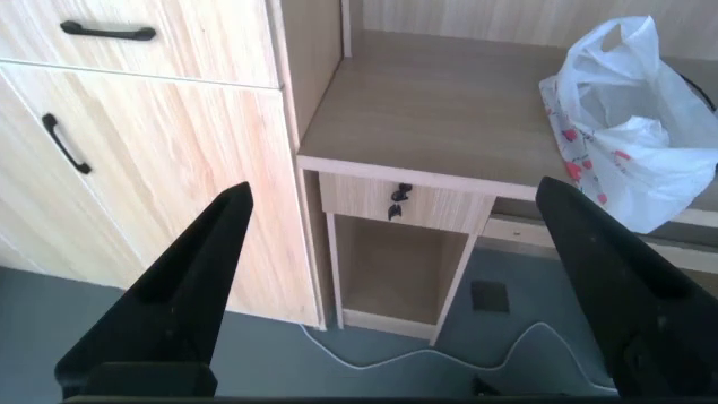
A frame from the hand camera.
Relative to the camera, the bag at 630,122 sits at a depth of 0.428 m.
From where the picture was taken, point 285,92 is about 0.483 m away.
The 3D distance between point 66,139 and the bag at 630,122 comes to 0.814 m.
